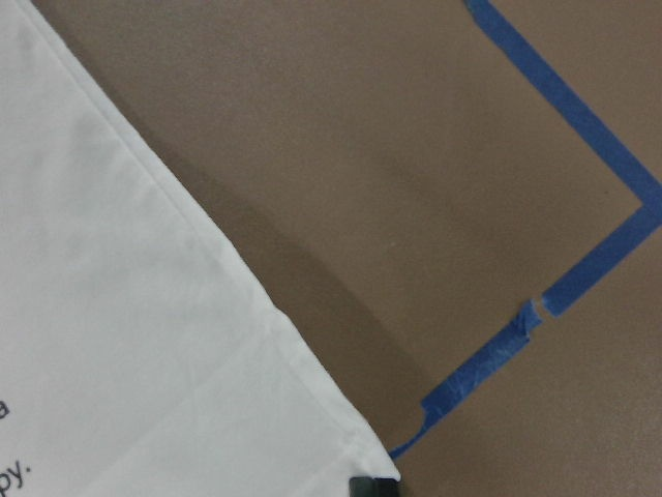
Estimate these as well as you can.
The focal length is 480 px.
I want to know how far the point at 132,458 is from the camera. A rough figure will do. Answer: 0.18 m, roughly.
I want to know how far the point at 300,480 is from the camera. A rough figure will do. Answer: 0.17 m, roughly.
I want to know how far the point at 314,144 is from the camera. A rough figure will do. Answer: 0.19 m, roughly.
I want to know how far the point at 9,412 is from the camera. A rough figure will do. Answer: 0.18 m, roughly.
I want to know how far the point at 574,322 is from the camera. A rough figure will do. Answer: 0.18 m, roughly.
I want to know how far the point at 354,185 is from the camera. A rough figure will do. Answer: 0.19 m, roughly.
